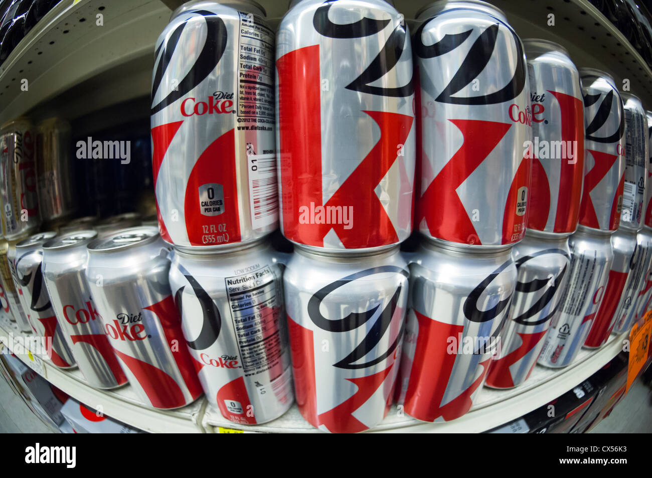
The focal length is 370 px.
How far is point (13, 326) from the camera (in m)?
0.255
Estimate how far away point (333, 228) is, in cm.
18.4
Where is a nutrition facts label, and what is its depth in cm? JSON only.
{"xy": [256, 319], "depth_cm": 20.8}
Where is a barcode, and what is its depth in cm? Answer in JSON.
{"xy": [263, 189], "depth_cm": 19.7}
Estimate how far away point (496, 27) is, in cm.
18.6
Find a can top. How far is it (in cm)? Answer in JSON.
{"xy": [343, 257], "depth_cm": 19.9}
